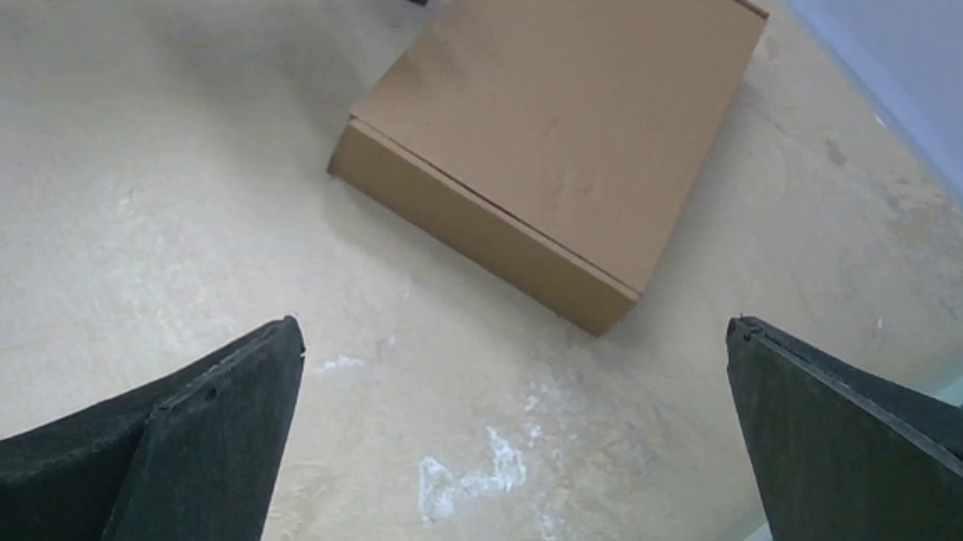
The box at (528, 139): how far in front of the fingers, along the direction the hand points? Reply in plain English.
Along the gripper's pointing direction, the box at (528, 139) lies ahead of the fingertips by 21.9 cm.
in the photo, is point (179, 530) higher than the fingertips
No.
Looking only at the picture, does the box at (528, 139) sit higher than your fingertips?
Yes.
